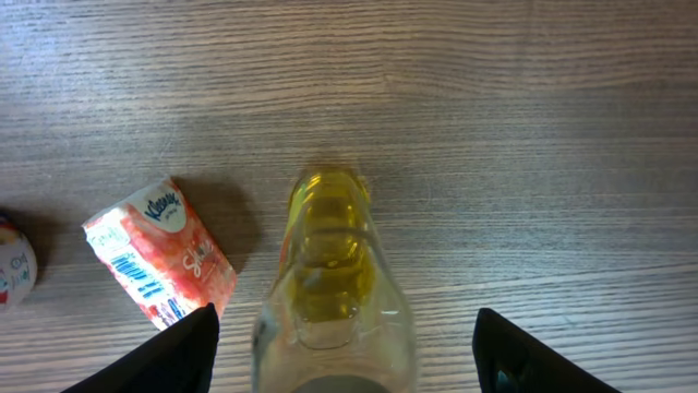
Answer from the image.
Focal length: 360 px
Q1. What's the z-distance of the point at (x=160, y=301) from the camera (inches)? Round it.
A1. 7in.

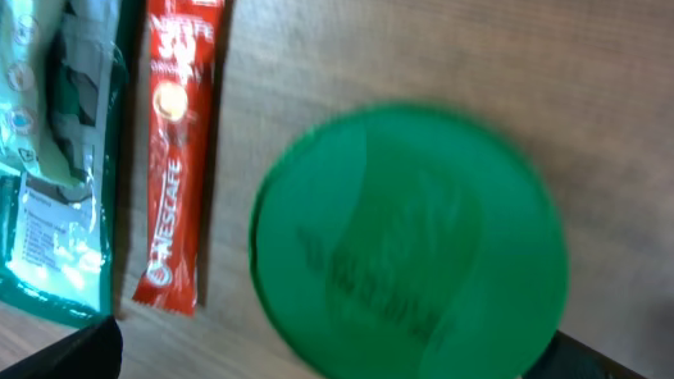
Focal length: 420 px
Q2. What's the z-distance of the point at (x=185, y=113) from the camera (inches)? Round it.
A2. 7in.

